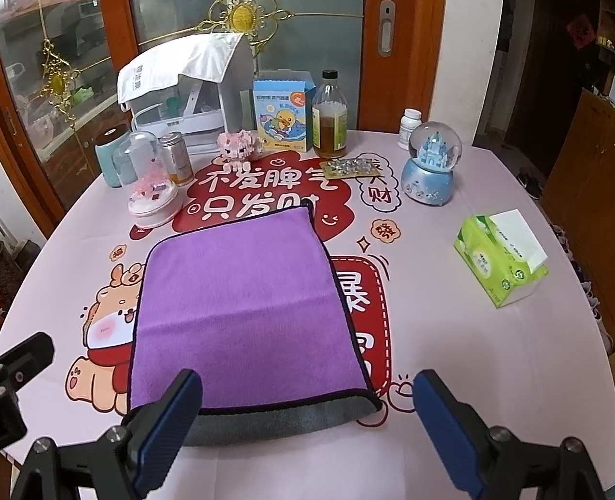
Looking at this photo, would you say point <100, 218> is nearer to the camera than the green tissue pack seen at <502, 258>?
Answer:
no
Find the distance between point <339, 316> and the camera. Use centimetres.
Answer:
36.1 centimetres
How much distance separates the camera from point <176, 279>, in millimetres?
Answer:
408 millimetres
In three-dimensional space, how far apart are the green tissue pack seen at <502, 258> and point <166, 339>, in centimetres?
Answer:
47.2 centimetres
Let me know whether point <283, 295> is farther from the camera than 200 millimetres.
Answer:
yes
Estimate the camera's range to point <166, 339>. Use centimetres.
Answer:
34.0 centimetres
